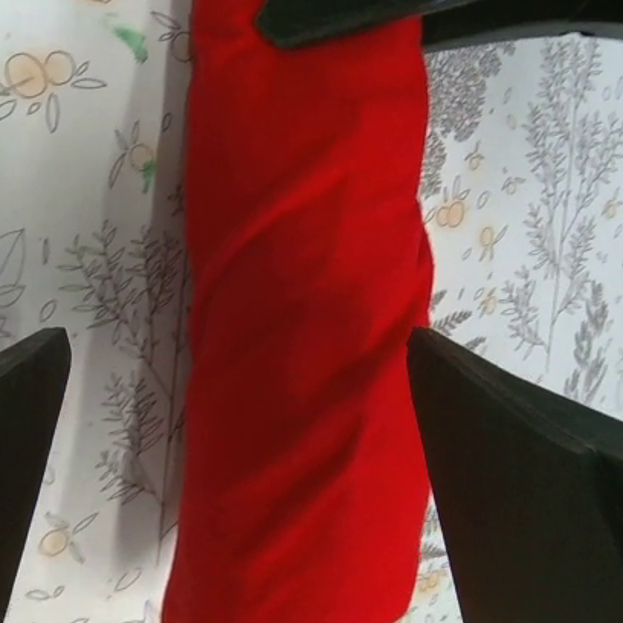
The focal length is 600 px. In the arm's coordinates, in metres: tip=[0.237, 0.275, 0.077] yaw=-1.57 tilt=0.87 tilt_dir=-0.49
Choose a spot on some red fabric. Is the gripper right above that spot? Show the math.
Red fabric: at (307, 490)
Where the gripper would land: (194, 321)
Error right in the picture ≈ 0.014 m
Error up in the picture ≈ -0.037 m
Picture right, in the arm's axes = (cos(yaw), sin(yaw)) = (cos(-1.57), sin(-1.57)) = (0.001, -1.000)
Picture up, in the arm's axes = (-sin(yaw), cos(yaw)) = (1.000, 0.001)
Move = error right × picture right + error up × picture up = 0.014 × (0.001, -1.000) + (-0.037) × (1.000, 0.001) = (-0.037, -0.014) m
Goal = tip + move = (0.237, 0.275) + (-0.037, -0.014) = (0.200, 0.261) m
Length of the move = √((-0.037)² + (-0.014)²) = 0.040 m
Lined up (within 0.02 m)? 0.040 ≥ 0.02, so no
